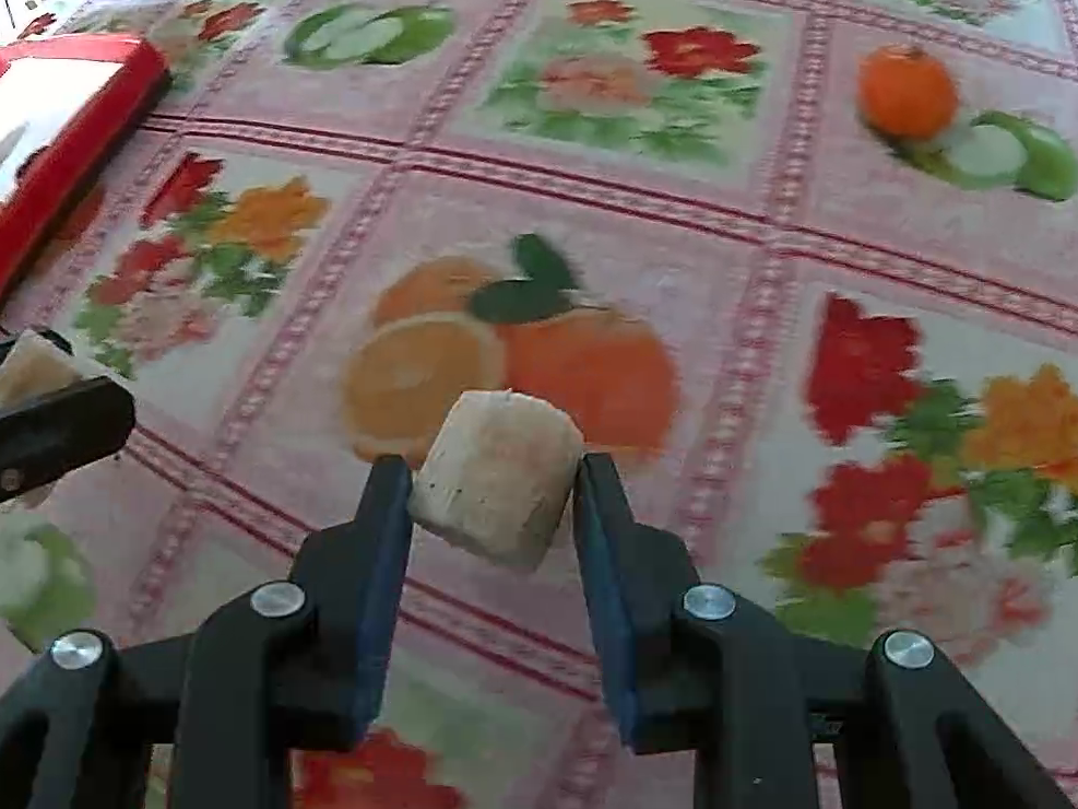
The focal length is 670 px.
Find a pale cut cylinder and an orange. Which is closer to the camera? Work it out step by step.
Pale cut cylinder: at (493, 487), depth ≈ 10.8 cm
Orange: at (401, 383), depth ≈ 17.5 cm
Comparison: 10.8 < 17.5
Closer to the camera: pale cut cylinder
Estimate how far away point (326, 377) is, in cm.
18.1
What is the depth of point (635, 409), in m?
0.16
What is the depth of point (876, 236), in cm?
16.5
